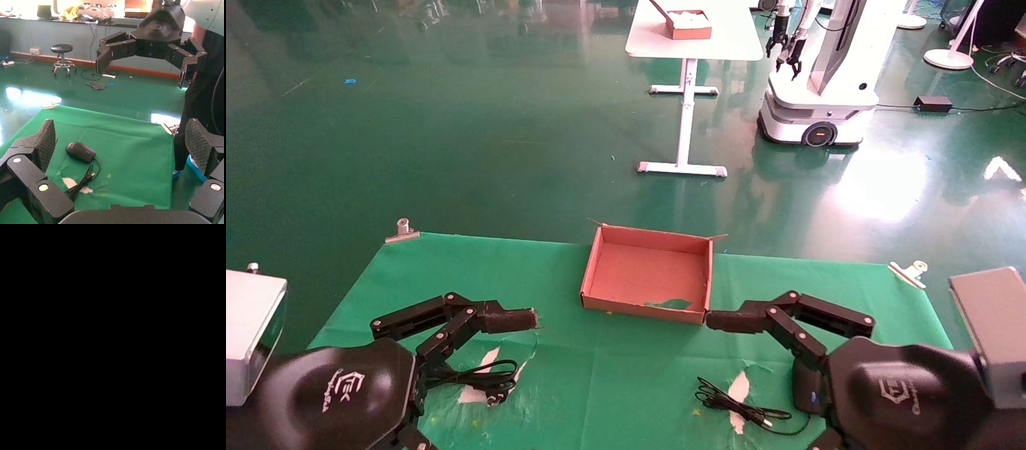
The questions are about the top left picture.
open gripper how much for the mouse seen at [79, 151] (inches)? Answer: 2.2 inches
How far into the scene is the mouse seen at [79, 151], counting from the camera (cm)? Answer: 66.9 centimetres
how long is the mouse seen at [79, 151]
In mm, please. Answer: 107 millimetres
